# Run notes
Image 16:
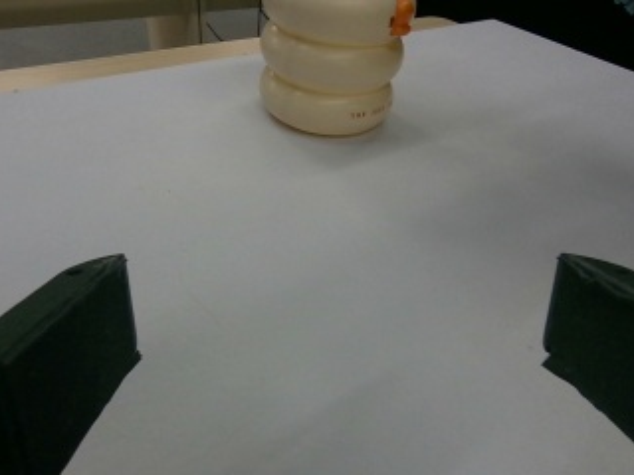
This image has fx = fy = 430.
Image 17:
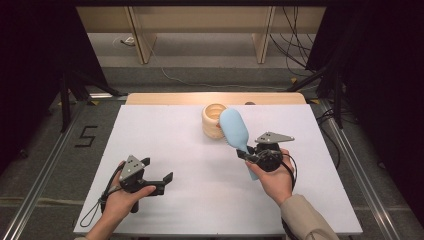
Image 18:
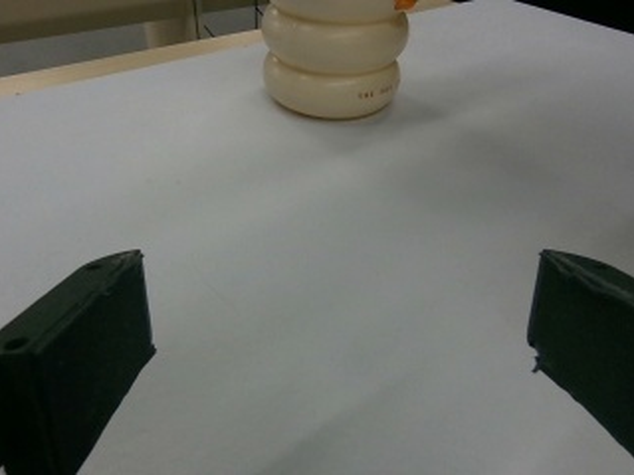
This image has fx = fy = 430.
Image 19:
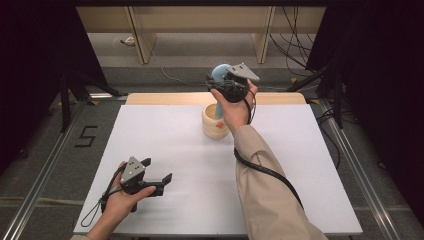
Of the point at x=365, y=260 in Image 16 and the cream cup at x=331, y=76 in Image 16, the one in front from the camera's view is the point at x=365, y=260 in Image 16.
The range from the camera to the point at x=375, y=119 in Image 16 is 31.8 centimetres.
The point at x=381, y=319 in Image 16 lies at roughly 20.6 centimetres from the camera.
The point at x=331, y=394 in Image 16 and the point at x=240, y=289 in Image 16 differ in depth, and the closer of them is the point at x=331, y=394 in Image 16.
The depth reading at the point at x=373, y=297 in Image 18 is 19.8 centimetres.
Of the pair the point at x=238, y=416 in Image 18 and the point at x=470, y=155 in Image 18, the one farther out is the point at x=470, y=155 in Image 18.
